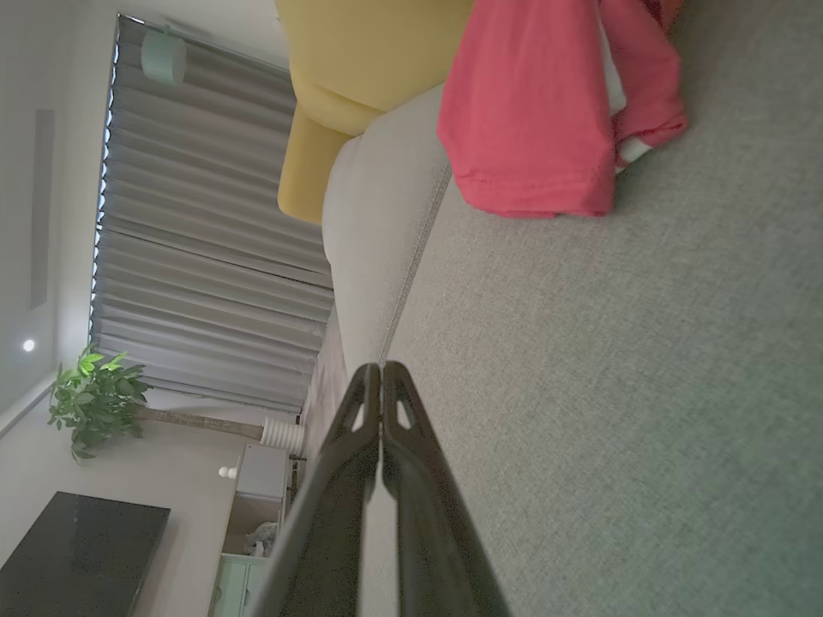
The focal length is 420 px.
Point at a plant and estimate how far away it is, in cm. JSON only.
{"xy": [94, 398], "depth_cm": 310.4}
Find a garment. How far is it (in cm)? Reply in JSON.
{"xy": [531, 112], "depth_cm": 18.1}
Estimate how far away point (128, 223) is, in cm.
345.4
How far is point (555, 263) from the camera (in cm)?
19.8
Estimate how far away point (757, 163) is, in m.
0.12
